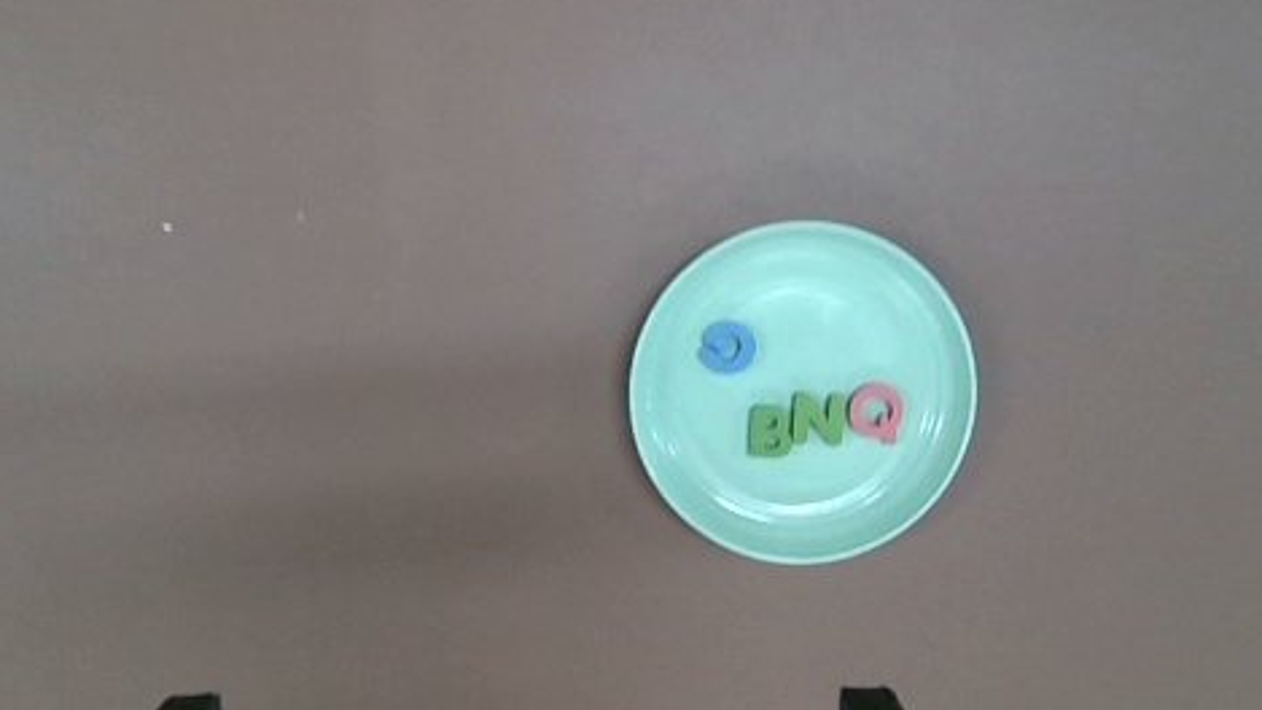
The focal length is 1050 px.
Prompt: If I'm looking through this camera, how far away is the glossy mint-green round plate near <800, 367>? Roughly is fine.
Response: About 0.61m.

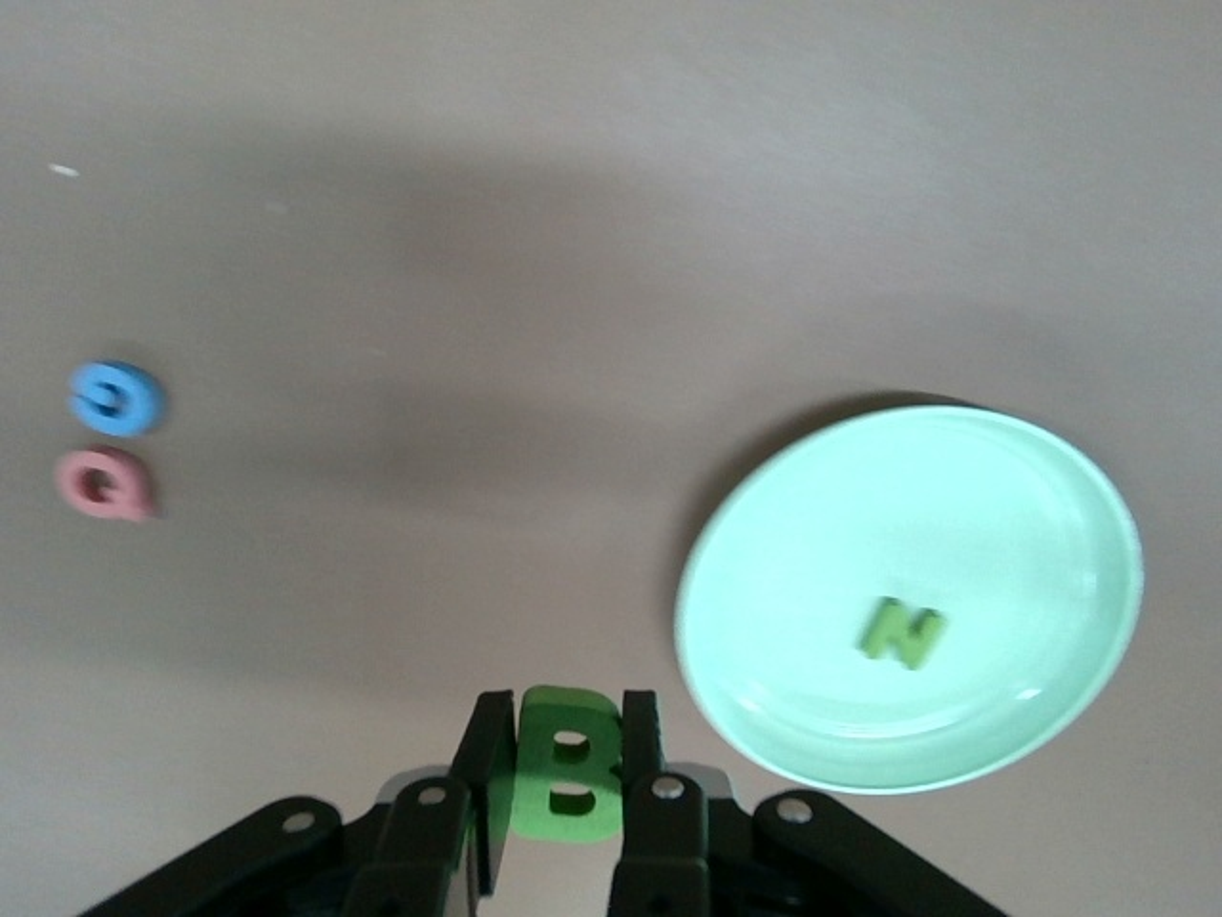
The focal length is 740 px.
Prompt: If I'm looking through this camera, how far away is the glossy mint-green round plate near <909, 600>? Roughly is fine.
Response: About 0.34m.

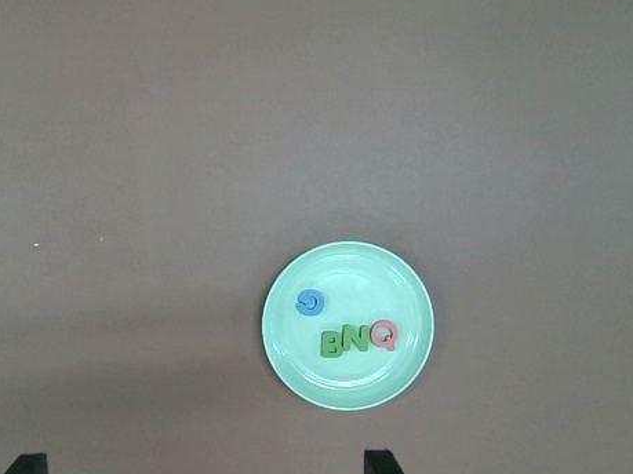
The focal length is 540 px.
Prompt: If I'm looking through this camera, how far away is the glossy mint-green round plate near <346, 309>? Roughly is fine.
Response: About 0.63m.

